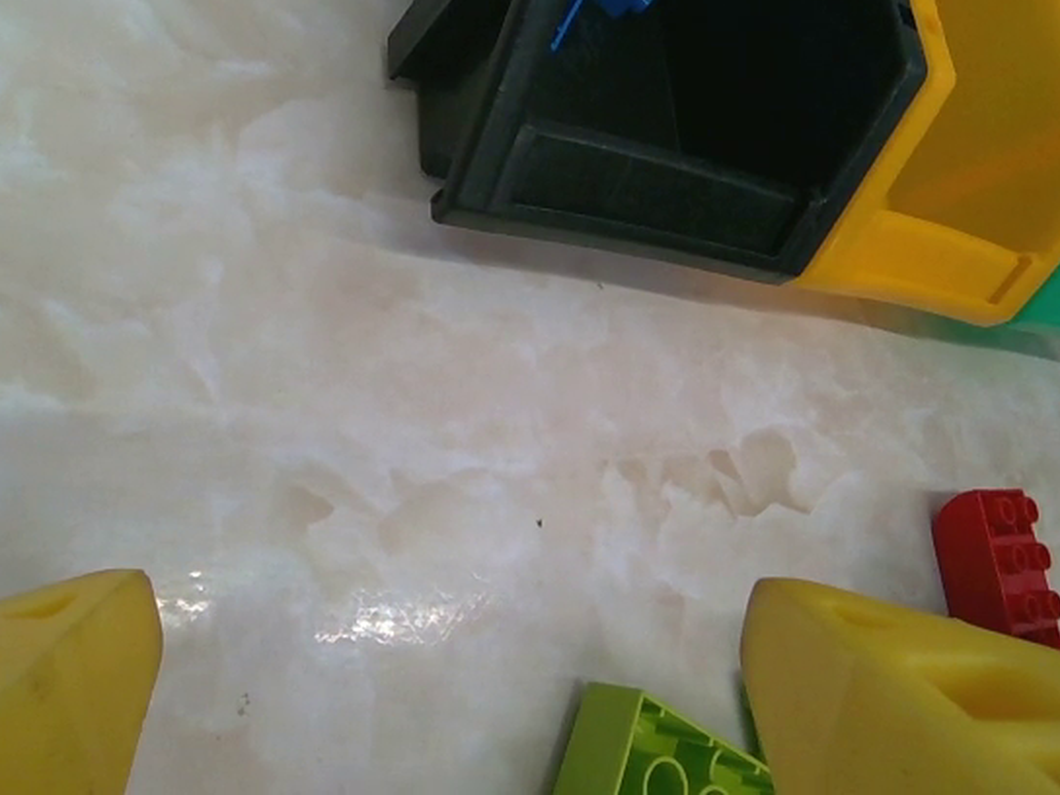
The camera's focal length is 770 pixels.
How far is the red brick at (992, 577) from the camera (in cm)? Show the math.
Physical span: about 3.7 cm
Opposite edges: (943, 589), (1051, 564)
Span in the image = sqrt((1051 - 943)^2 + (589 - 564)^2) = 111 px
Distance = focal length * physical span / span in the image = 770 * 3.7 / 111 = 25.7 cm
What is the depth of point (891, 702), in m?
0.065
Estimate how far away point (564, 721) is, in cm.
18.4
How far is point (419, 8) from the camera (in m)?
0.194
